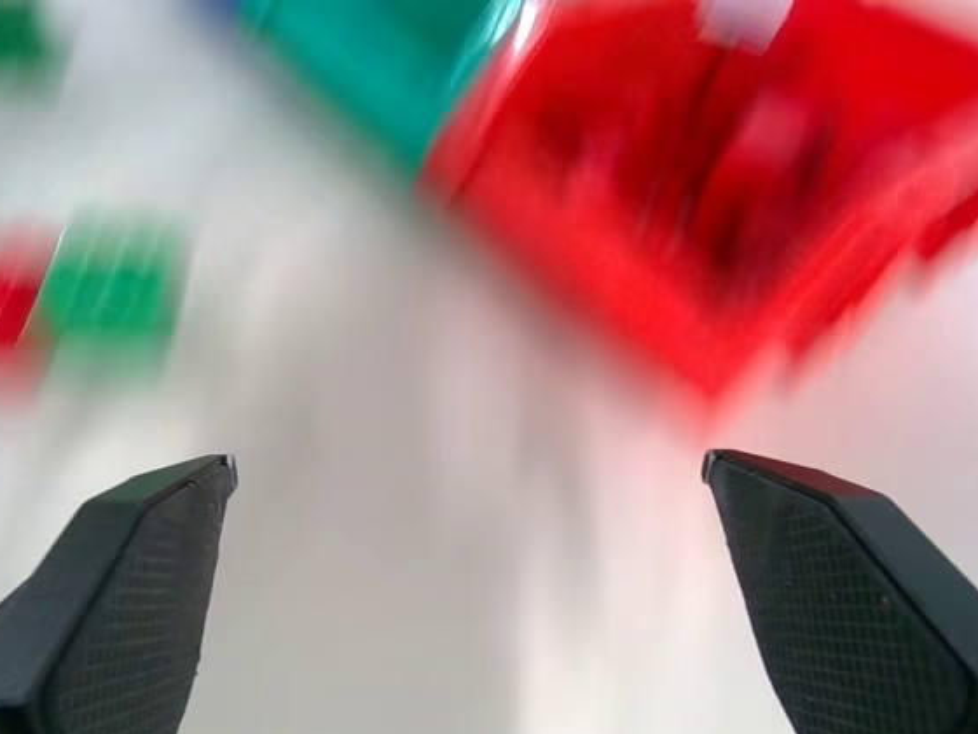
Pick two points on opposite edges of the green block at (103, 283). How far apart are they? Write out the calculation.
True span ≈ 3.6 cm
Endpoints: (44, 283), (180, 283)
Apparent span = 180 - 44 = 136 px
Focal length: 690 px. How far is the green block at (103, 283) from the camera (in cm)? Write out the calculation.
Depth = focal length · true span / apparent span = 690 · 3.6 / 136 = 18.3 cm
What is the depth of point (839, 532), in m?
0.07
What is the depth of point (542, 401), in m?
0.21
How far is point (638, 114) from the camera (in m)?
0.25
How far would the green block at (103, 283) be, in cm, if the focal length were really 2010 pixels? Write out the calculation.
Depth = focal length · true span / apparent span = 2010 · 3.6 / 136 = 53.2 cm
